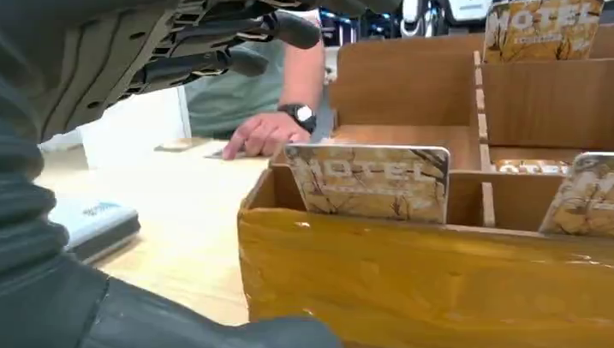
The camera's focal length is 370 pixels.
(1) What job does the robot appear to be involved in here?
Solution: It seems to be sorting or handling hotel cards in a cardboard organizer with compartments.
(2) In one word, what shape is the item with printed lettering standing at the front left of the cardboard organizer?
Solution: Rectangular
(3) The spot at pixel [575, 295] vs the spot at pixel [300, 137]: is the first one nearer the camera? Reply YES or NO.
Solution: YES
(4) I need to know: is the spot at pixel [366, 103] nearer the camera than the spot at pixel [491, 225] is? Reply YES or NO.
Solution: NO
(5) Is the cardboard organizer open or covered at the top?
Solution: It is open at the top, so its compartments can be seen.
